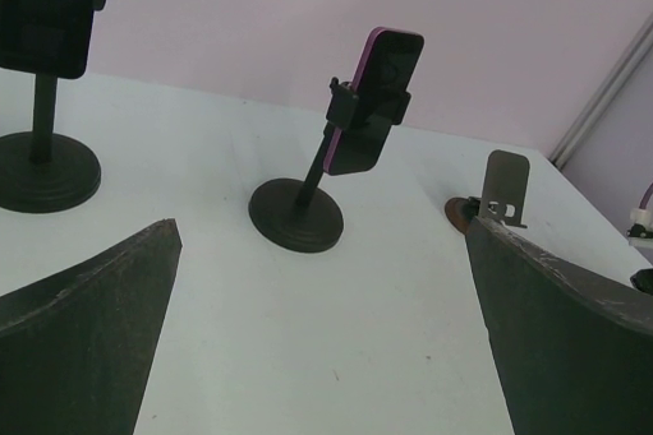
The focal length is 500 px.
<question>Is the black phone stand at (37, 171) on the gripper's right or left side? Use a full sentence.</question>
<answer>Measured against the claw, the black phone stand at (37, 171) lies left.</answer>
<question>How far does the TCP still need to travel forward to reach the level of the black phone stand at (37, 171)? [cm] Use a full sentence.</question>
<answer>The approach-axis offset between the TCP and the black phone stand at (37, 171) is 21.2 cm.</answer>
